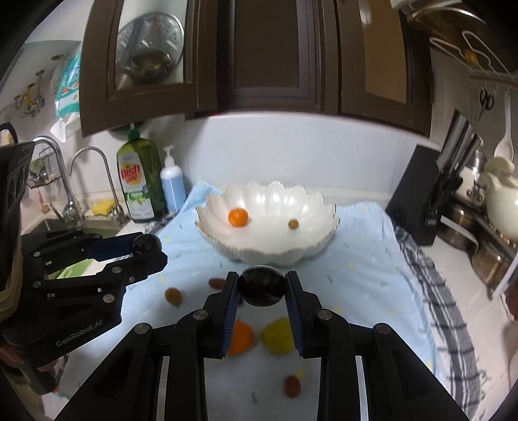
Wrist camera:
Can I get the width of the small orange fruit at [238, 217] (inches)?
Just about 1.8in.
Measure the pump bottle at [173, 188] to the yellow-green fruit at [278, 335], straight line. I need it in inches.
That's roughly 16.7in.
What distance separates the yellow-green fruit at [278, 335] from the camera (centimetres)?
Roughly 19.8cm.
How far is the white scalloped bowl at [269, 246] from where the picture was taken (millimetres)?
Approximately 389mm.
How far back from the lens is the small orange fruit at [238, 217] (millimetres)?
It's 435mm away.
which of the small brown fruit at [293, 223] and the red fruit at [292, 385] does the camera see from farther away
The small brown fruit, by depth.
